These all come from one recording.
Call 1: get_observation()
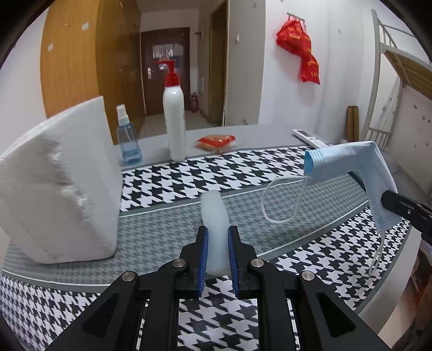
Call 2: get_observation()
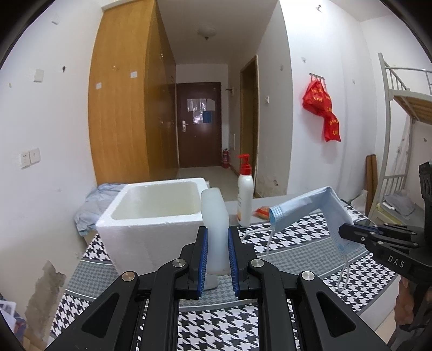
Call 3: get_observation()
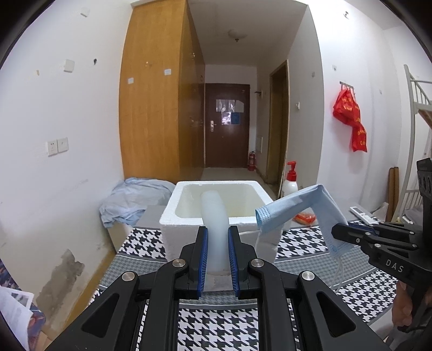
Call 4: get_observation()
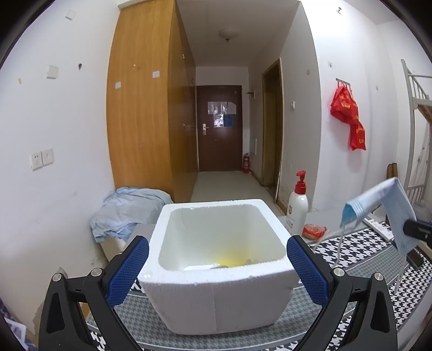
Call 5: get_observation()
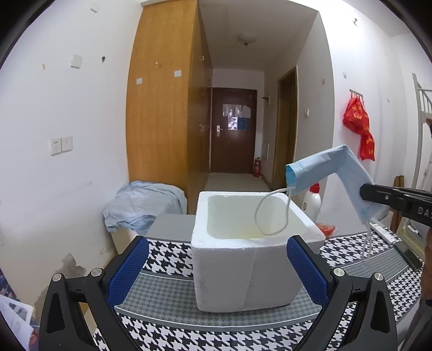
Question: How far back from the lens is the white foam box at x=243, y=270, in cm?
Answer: 18.5

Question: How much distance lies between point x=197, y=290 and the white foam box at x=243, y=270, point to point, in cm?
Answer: 7.6

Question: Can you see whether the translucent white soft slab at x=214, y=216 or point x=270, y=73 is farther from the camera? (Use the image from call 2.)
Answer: point x=270, y=73

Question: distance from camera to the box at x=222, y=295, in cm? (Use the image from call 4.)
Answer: 14.1

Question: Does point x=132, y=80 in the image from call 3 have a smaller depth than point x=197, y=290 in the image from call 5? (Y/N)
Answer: N

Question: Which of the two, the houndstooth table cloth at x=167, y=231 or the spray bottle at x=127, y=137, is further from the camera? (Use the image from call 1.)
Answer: spray bottle

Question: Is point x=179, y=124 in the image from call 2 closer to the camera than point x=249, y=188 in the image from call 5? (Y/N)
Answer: N

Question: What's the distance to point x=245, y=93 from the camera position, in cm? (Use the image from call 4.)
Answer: 336.2

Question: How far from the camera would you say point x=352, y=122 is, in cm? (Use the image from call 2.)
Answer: 133.3

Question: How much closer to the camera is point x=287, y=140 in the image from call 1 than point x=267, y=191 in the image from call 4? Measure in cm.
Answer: 229.8

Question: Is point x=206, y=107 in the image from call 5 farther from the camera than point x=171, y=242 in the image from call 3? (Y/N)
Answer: Y

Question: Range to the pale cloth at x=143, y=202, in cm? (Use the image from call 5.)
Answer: 114.4

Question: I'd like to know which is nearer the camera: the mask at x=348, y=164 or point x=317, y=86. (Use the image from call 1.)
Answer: mask at x=348, y=164

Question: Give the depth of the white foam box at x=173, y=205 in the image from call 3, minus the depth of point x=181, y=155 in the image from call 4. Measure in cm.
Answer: -153.3

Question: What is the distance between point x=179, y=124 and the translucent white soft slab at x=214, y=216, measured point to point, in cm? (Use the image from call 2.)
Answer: 384.8

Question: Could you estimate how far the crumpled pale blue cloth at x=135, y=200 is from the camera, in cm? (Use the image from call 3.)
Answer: 115.1

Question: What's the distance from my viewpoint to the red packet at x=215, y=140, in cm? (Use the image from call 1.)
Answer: 35.1

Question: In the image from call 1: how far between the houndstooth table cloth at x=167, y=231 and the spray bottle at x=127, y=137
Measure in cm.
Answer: 21.3

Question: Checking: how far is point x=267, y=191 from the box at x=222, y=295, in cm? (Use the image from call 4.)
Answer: 271.6

